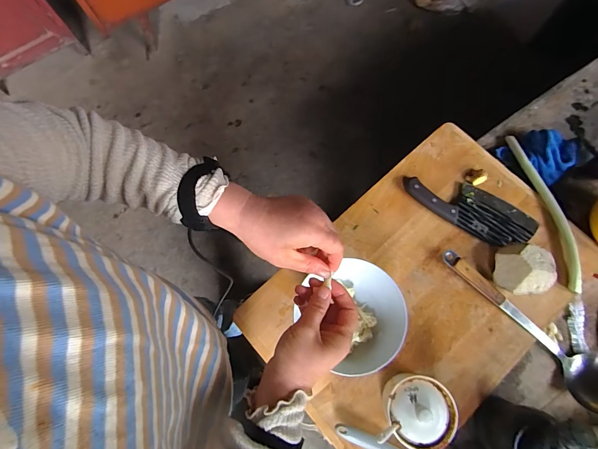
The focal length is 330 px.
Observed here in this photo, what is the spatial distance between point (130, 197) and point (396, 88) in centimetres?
139.8

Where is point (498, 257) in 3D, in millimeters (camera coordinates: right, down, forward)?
(347, 57, 564)

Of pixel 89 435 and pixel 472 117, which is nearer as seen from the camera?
pixel 89 435

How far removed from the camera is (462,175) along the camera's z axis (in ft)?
2.09

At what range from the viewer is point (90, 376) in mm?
197

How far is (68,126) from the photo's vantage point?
0.989 feet

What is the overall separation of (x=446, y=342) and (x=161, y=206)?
0.50 meters

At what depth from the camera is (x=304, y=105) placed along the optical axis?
1.48m

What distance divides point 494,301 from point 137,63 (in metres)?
1.78

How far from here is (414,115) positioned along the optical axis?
1367mm

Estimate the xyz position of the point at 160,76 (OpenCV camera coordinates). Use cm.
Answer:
(-65.9, -70.3, 155.1)

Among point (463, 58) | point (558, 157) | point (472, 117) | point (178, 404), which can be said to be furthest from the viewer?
point (463, 58)

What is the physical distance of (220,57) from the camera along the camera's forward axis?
157.4 cm

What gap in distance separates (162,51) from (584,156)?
166.9 cm

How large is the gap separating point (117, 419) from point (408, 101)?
58.52 inches

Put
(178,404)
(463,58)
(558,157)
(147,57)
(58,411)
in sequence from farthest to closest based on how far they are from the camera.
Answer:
1. (147,57)
2. (463,58)
3. (558,157)
4. (178,404)
5. (58,411)

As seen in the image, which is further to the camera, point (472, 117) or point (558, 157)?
point (472, 117)

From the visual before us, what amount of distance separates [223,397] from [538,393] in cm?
53.3

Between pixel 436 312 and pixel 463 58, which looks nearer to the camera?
pixel 436 312

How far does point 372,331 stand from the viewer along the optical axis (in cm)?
54.0

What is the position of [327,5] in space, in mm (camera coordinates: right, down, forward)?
(141, -1100, 1636)

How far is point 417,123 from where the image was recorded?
135.9 centimetres

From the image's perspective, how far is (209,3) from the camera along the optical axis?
163.1cm
